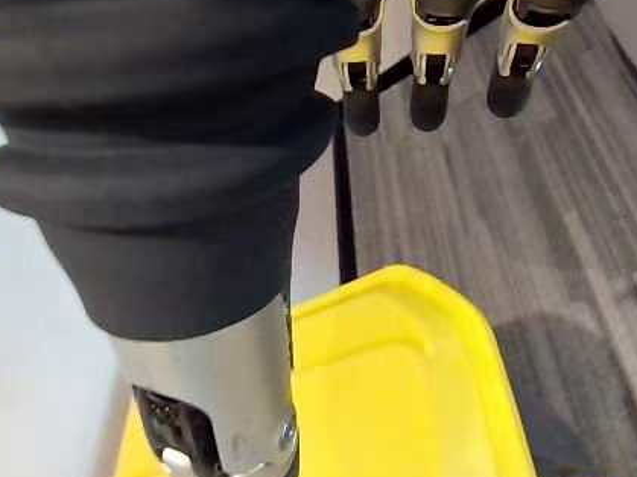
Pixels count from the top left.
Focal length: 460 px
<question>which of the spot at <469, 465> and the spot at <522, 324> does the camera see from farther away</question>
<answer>The spot at <522, 324>.</answer>
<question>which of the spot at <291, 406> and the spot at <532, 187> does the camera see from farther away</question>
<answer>The spot at <532, 187>.</answer>
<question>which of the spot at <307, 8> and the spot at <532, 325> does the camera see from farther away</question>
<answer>The spot at <532, 325>.</answer>
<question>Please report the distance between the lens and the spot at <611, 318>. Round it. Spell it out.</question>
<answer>Fifty-five centimetres.</answer>
